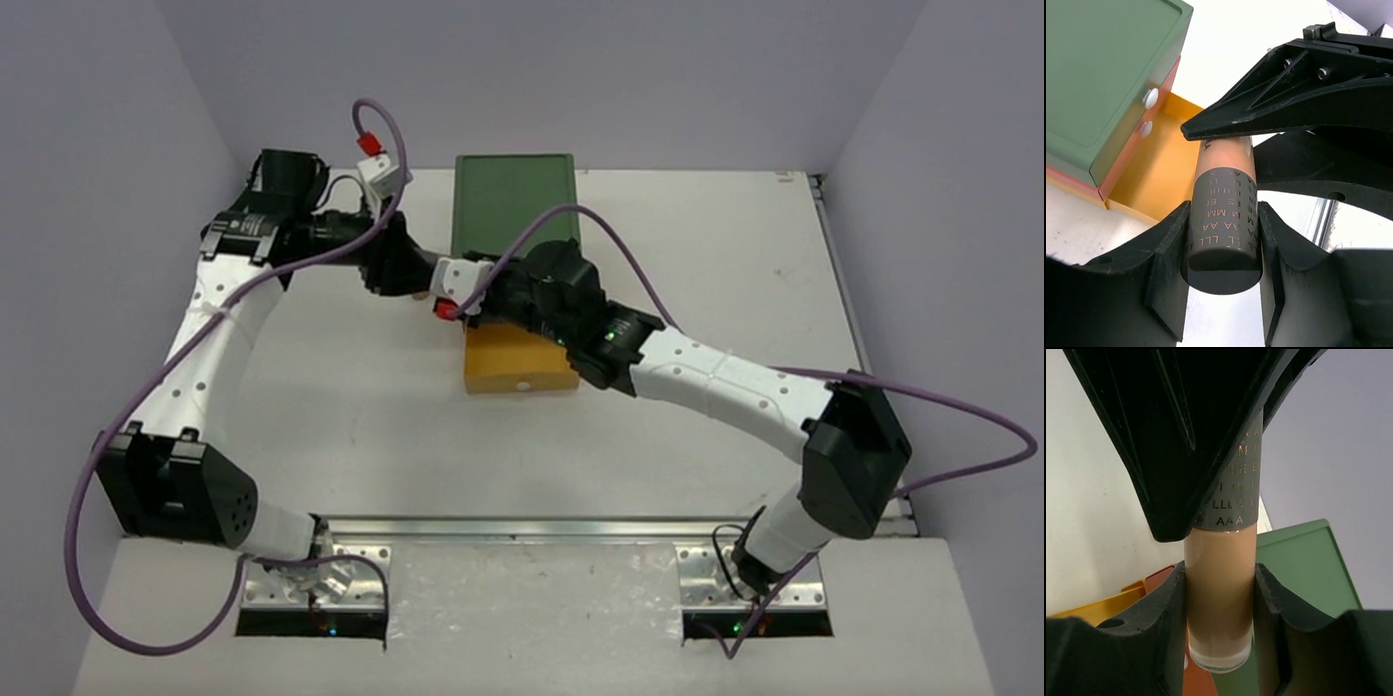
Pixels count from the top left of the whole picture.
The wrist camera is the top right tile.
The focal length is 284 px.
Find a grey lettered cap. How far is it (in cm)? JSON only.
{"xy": [1222, 217], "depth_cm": 10.6}
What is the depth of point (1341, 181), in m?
0.145
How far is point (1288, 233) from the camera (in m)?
0.098
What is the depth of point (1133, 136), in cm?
29.2
